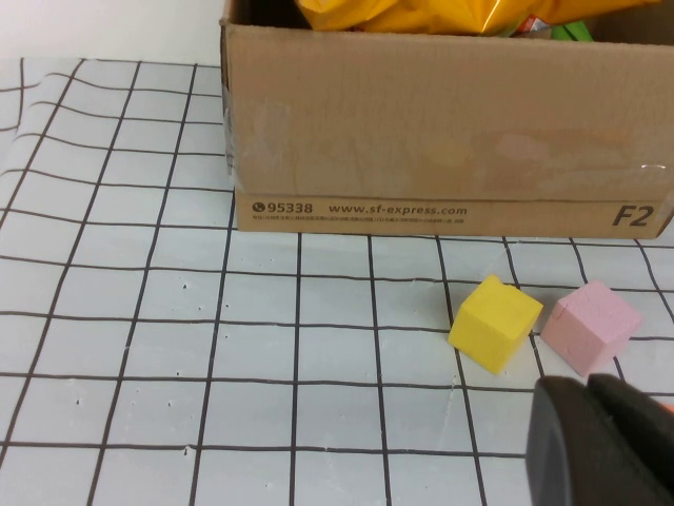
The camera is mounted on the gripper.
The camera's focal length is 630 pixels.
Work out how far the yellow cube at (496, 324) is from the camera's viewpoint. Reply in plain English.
The yellow cube at (496, 324) is at a depth of 364 millimetres.
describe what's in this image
A yellow block and a pink block sit on a white surface with a black grid, in front of an open box holding shiny packages, with part of a dark gripper at the lower right.
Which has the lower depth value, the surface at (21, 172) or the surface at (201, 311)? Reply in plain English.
Of the surface at (21, 172) and the surface at (201, 311), nearest the camera position is the surface at (201, 311).
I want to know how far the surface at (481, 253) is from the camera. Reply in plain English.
In this image, the depth of the surface at (481, 253) is roughly 455 millimetres.
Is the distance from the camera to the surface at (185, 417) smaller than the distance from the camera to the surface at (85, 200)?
yes
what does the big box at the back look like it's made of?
It looks like brown cardboard.
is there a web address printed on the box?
Yes, www.sf-express.com.
